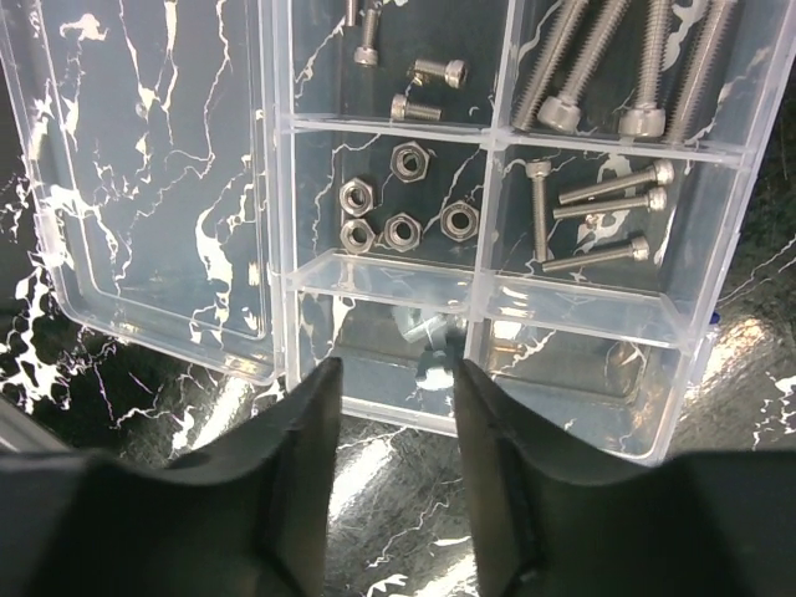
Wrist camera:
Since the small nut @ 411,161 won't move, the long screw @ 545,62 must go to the left in the image to meet it.
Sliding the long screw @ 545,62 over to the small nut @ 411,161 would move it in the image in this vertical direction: down.
